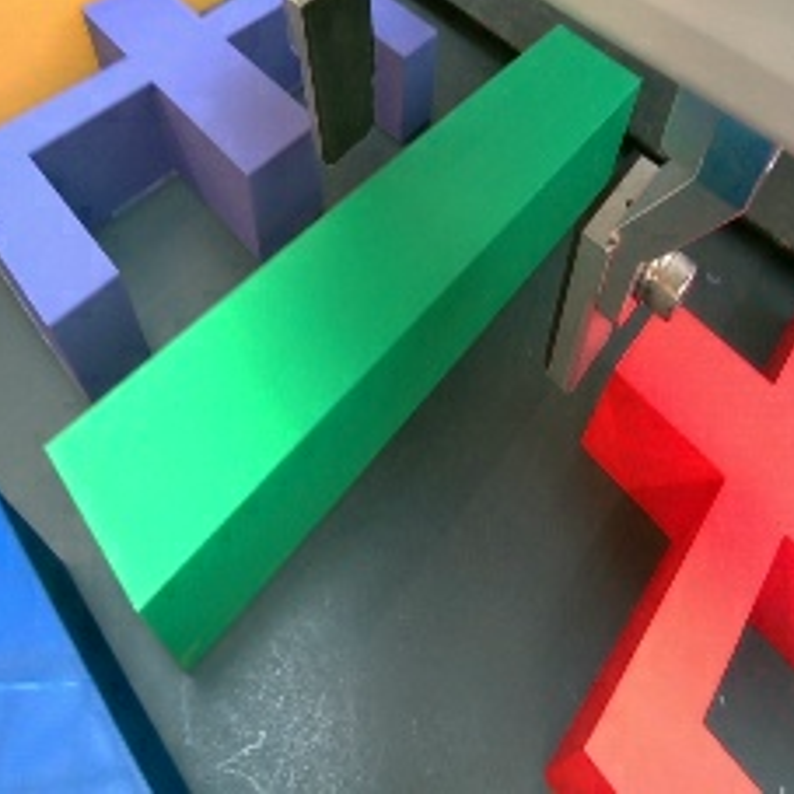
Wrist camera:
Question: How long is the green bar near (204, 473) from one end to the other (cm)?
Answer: about 19.4cm

